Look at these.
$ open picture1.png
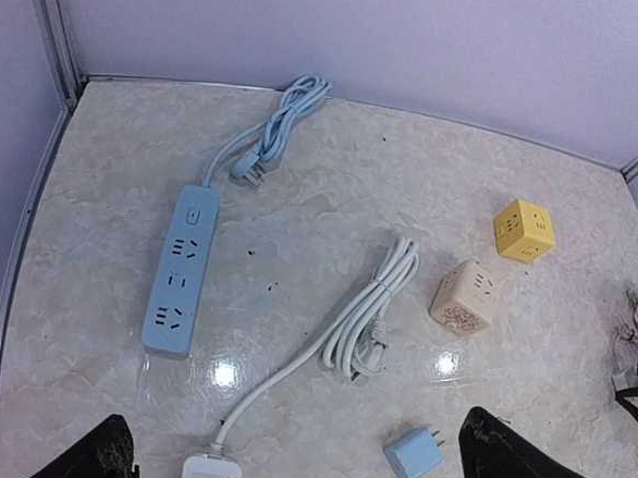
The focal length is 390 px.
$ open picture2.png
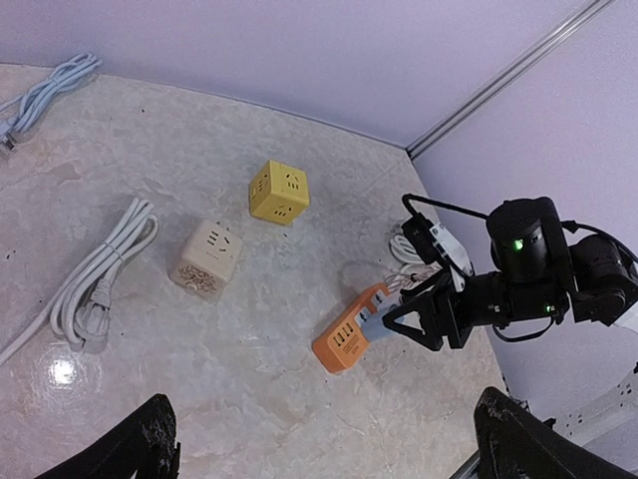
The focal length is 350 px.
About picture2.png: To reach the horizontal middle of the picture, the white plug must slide right.
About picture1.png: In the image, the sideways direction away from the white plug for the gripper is left.
